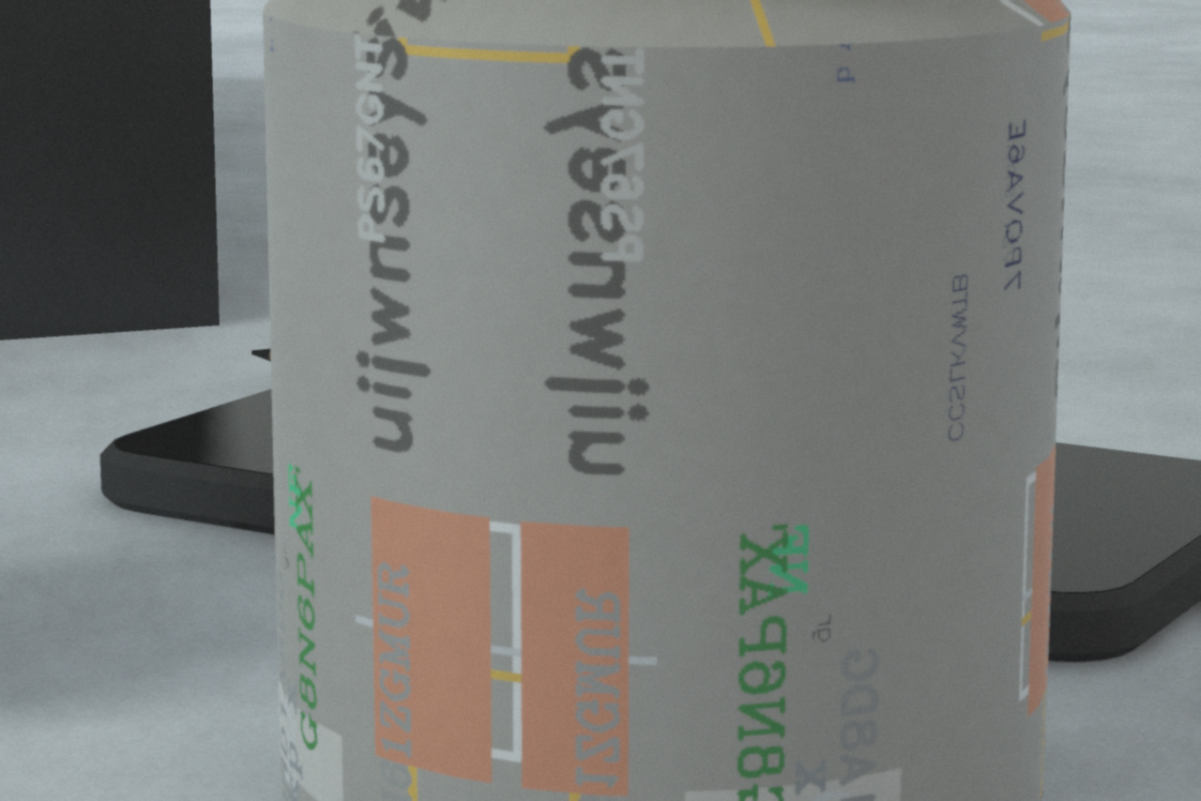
What's the depth to the spot at [1168, 216], in centimetres? Just the number. 65.3
I want to know how far the spot at [1037, 289] is from the camera. Use centimetres. Just the number. 25.9
Any idea how far the spot at [1037, 289] is from the spot at [1153, 410], in centimetres? Just the number. 21.3
If you measured from the camera, would the spot at [77, 131] or the spot at [1196, 447] be closer? spot at [1196, 447]
